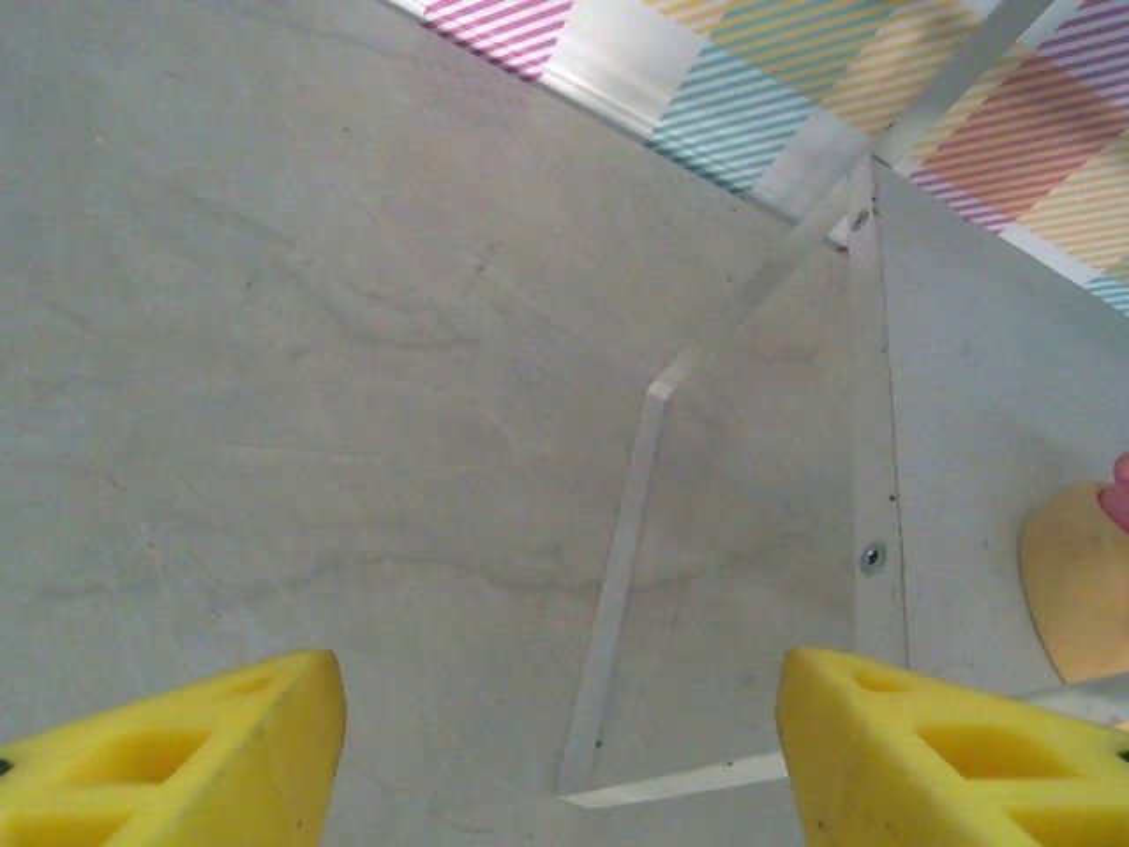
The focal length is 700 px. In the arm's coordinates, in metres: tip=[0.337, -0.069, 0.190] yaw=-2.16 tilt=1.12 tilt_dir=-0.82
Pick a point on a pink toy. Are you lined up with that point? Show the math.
Pink toy: at (1119, 475)
Spot straight below the gripper: (330, 819)
Gap right in the picture ≈ 0.134 m
Gap up in the picture ≈ 0.056 m
Picture right, in the arm's axes = (cos(yaw), sin(yaw)) = (cos(-2.16), sin(-2.16)) = (-0.556, -0.831)
Picture up, in the arm's axes = (-sin(yaw), cos(yaw)) = (0.831, -0.556)
Move = gap right × picture right + gap up × picture up = 0.134 × (-0.556, -0.831) + 0.056 × (0.831, -0.556) = (-0.028, -0.142) m
Target = tip + move = (0.337, -0.069) + (-0.028, -0.142) = (0.309, -0.211) m
Length of the move = √((-0.028)² + (-0.142)²) = 0.145 m
Lined up (within 0.02 m)? 0.145 ≥ 0.02, so no
